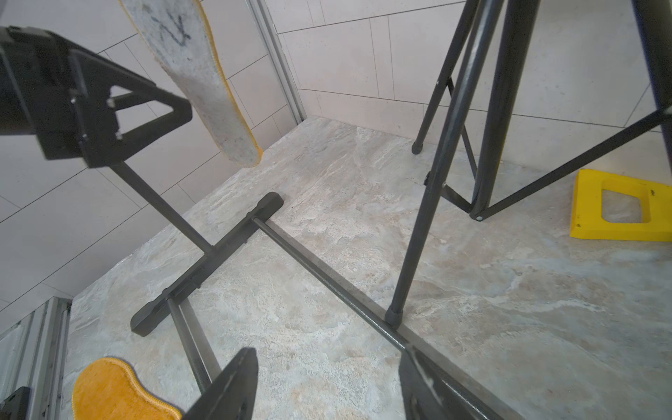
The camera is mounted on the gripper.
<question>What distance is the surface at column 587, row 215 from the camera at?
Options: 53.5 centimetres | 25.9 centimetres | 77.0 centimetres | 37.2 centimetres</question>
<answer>25.9 centimetres</answer>
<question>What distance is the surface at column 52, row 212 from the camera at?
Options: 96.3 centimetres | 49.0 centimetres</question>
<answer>49.0 centimetres</answer>
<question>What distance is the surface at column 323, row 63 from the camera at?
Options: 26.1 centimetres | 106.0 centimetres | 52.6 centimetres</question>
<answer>52.6 centimetres</answer>
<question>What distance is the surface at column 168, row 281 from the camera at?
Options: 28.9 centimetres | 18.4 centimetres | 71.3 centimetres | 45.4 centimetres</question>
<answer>45.4 centimetres</answer>
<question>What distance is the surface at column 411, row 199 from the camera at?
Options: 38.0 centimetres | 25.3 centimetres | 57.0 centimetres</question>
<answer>38.0 centimetres</answer>
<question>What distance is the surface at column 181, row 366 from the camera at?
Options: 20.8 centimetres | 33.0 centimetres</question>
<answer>33.0 centimetres</answer>
